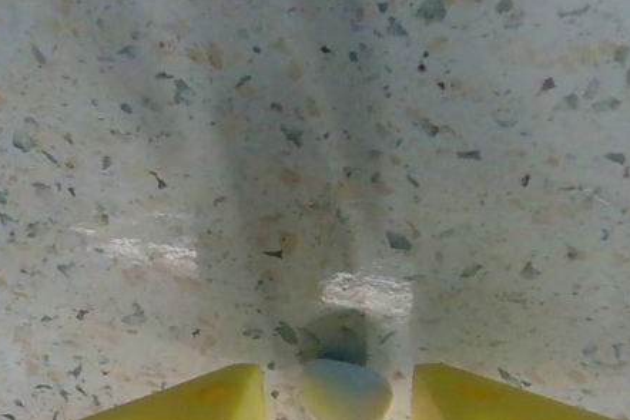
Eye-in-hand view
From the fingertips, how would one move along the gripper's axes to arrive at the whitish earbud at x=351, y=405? That's 0.1 inches to the right, 0.0 inches down and 0.1 inches back.
